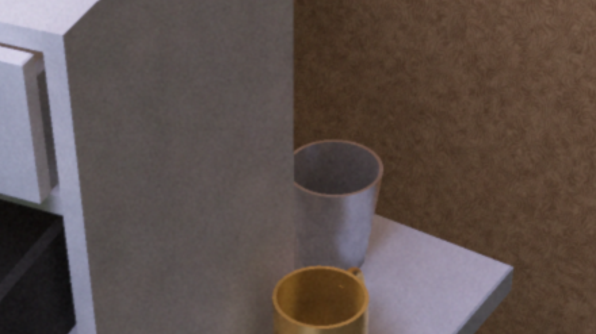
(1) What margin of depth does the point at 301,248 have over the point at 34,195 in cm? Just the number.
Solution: 47.8
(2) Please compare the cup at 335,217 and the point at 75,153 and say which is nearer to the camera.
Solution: point at 75,153
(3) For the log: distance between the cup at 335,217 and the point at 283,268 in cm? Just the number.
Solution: 8.0
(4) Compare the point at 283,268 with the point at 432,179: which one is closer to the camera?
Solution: point at 283,268
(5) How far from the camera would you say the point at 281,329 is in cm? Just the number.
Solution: 114.6
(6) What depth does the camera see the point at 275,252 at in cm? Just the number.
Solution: 118.6
